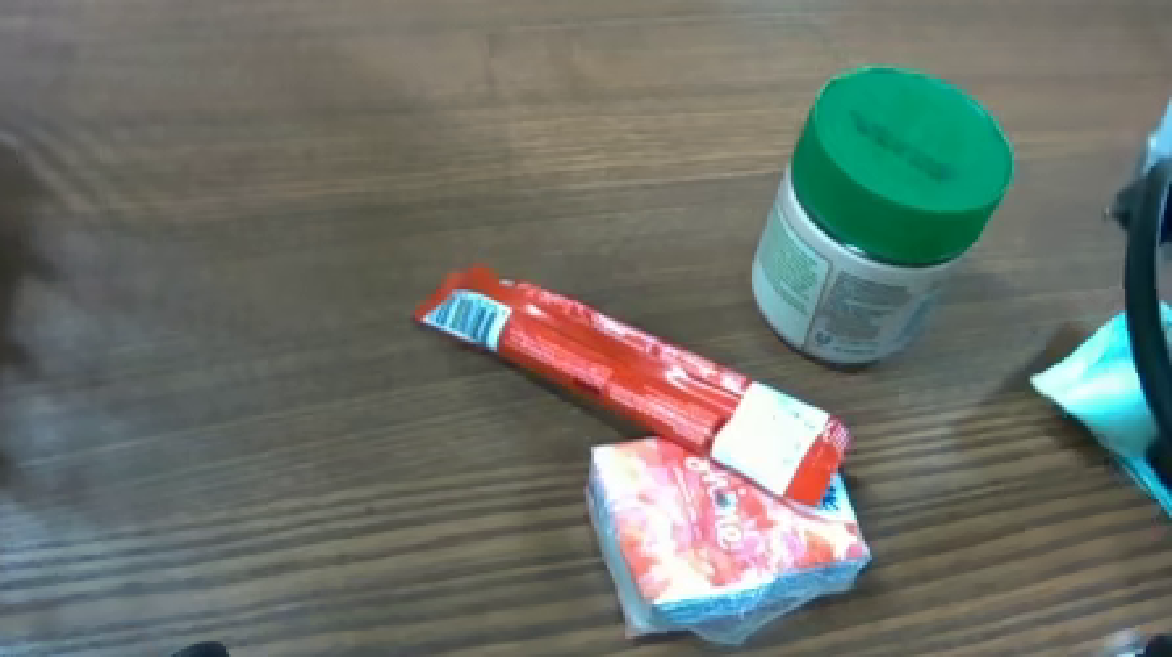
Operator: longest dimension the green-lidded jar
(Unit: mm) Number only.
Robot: 100
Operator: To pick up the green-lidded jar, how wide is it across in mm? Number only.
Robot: 60
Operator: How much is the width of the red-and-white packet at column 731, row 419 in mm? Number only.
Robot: 25
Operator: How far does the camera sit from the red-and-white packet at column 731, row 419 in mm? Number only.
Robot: 252
